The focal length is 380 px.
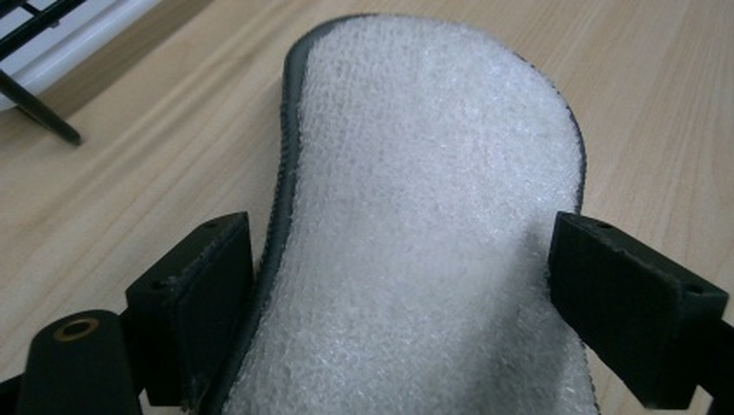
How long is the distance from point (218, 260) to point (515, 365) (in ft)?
0.22

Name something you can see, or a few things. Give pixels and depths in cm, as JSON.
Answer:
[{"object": "sponge", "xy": [424, 234], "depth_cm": 9.2}]

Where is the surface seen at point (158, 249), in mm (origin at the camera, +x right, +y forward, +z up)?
(-60, 107, -12)

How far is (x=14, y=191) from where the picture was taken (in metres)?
0.11

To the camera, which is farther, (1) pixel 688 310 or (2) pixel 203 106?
(2) pixel 203 106

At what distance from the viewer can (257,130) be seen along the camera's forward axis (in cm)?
12.5

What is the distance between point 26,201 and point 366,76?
0.10 meters

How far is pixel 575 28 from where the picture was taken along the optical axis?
159mm

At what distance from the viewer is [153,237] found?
0.11m

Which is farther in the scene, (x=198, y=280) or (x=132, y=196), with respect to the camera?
(x=132, y=196)

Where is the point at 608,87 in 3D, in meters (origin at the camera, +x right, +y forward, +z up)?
(0.096, 0.149, 0.048)

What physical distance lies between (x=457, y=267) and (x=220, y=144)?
8.4 centimetres

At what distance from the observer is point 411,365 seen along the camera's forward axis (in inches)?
3.10

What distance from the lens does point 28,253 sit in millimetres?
103

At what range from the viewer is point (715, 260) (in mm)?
125

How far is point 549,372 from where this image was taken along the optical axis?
82mm

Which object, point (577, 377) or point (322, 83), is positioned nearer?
point (577, 377)

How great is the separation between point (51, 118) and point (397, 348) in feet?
0.36
